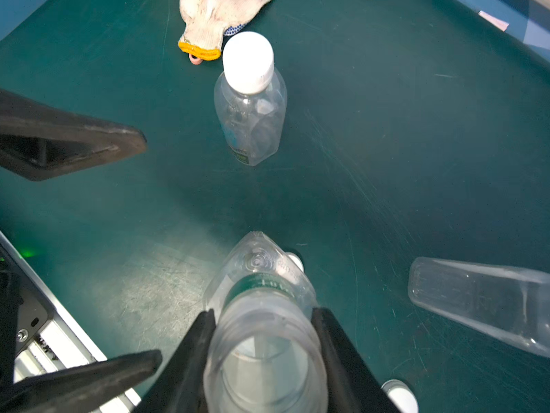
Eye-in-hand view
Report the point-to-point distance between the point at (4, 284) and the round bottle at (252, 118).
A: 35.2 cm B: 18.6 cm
B
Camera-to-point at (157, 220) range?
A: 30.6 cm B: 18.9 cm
A
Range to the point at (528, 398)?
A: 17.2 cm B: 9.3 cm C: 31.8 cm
C
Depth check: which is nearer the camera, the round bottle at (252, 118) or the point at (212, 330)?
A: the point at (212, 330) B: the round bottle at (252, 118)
A
